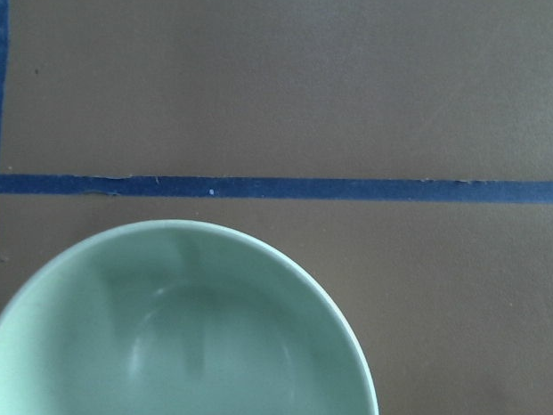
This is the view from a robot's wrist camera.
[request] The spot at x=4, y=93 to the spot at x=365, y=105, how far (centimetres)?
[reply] Approximately 18.1 centimetres.
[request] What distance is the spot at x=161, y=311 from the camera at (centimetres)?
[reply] Its depth is about 18.4 centimetres.
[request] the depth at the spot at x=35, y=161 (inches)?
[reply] Around 8.0 inches.
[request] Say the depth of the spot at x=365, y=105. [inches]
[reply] I'd say 7.7 inches.
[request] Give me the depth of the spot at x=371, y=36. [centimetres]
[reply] I'd say 19.9 centimetres.
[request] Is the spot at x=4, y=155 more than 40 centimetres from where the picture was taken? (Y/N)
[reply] N
